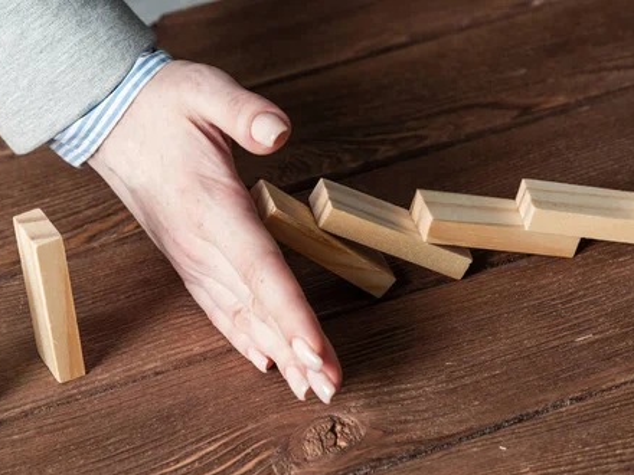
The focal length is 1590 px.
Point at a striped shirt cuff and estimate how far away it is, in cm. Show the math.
Position in the image: (107, 111)
Edge pixels: (62, 159), (163, 51)
Span in the image = √((163 - 62)² + (159 - 51)²) = 148 px
Physical span ≈ 7.1 cm
Depth = focal length · physical span / span in the image = 1590 · 7.1 / 148 = 76.3 cm
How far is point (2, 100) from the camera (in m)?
0.757
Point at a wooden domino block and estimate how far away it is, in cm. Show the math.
Position in the image: (49, 295)
Edge pixels: (30, 210), (68, 380)
Span in the image = √((68 - 30)² + (380 - 210)²) = 174 px
Physical span ≈ 7.3 cm
Depth = focal length · physical span / span in the image = 1590 · 7.3 / 174 = 66.7 cm
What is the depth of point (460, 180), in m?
0.801
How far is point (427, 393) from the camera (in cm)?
67.8
